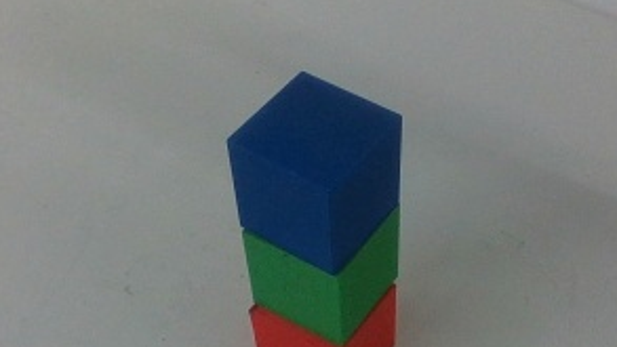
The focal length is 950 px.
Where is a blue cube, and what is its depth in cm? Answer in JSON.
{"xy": [312, 152], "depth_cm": 36.2}
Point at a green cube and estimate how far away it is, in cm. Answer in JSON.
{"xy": [323, 301], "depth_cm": 40.8}
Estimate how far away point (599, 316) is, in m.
0.501
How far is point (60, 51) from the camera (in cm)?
63.7
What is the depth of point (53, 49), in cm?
63.9
